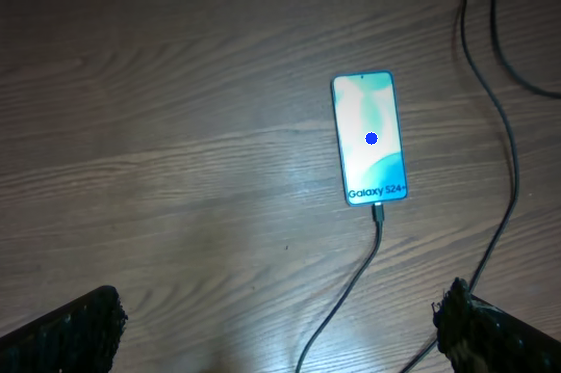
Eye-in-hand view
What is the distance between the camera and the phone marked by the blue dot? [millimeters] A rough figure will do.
around 409 millimeters
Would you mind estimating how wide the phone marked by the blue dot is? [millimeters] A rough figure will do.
around 77 millimeters
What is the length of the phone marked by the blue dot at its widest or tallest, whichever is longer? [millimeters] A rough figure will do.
around 158 millimeters
